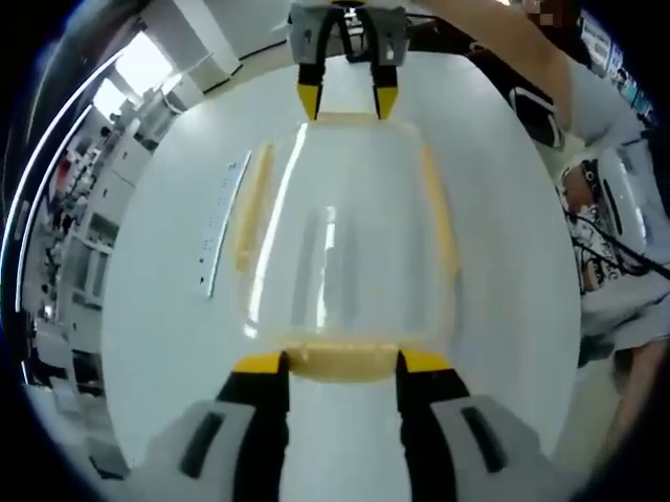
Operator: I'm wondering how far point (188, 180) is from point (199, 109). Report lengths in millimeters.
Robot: roughly 484 mm
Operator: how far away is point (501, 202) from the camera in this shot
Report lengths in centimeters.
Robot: Estimated at 24.4 cm.
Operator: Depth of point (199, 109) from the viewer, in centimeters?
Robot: That's 61.3 cm.
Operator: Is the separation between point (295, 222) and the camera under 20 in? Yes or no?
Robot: Yes.
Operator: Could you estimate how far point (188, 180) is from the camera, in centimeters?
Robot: About 42.2 cm from the camera.
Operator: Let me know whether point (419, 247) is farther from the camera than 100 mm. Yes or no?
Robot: Yes.
